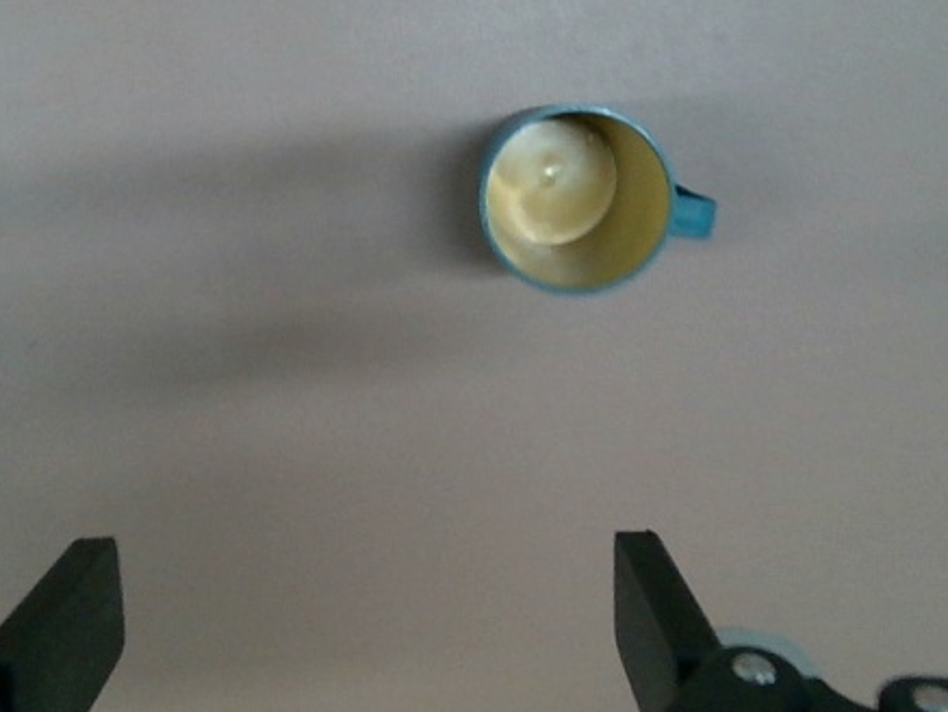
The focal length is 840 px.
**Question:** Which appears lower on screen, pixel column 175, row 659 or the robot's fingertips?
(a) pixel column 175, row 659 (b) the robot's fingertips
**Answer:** (a)

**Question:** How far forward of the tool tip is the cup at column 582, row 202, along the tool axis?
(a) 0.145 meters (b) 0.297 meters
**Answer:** (b)

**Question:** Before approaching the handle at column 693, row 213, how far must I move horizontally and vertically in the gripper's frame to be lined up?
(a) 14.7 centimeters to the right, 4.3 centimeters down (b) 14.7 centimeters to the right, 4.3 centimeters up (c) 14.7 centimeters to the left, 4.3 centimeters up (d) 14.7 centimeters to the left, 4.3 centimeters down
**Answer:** (b)

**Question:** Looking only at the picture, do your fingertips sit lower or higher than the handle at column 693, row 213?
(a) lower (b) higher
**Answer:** (a)

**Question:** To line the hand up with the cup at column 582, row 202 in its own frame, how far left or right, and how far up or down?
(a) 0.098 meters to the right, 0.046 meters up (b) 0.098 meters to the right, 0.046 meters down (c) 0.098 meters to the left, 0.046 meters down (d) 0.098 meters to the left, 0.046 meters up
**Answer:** (a)

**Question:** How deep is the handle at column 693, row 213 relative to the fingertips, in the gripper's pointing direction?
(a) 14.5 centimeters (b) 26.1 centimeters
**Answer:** (b)

